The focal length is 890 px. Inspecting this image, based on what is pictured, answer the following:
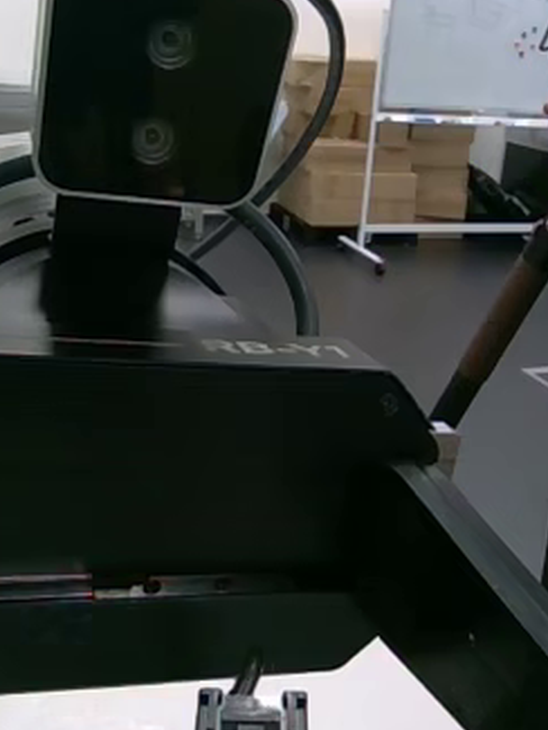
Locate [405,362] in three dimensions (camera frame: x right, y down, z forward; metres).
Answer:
(0.502, -0.009, 3.398)

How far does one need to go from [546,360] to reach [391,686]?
3.115 m

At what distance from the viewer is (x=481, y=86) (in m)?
4.449

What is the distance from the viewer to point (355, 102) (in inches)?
190.43

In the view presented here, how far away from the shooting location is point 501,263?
16.113 feet

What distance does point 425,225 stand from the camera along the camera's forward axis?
505.0 centimetres

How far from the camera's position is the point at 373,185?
4.903 metres

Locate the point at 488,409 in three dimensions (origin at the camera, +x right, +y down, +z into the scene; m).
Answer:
(0.743, 0.155, 3.080)

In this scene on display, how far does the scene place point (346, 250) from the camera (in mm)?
4953

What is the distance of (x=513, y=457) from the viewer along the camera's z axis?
9.040 ft

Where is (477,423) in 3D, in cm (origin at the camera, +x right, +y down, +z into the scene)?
(67.9, 19.5, 297.3)

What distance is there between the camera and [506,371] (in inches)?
135.57

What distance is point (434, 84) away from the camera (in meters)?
4.382
